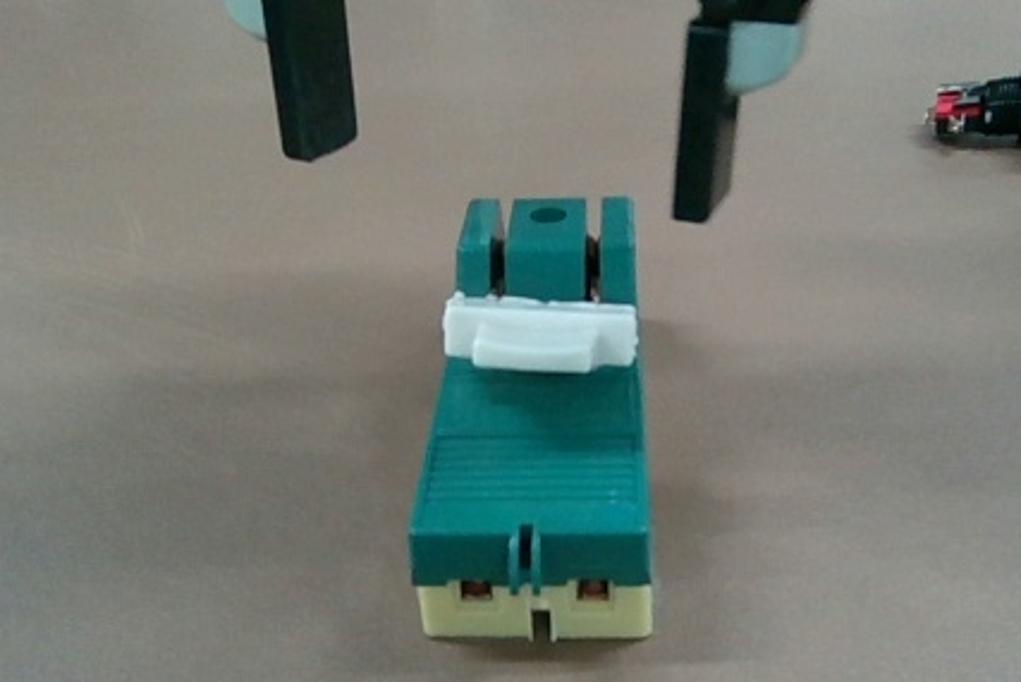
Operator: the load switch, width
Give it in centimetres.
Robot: 4.2
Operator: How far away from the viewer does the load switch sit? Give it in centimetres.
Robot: 17.8
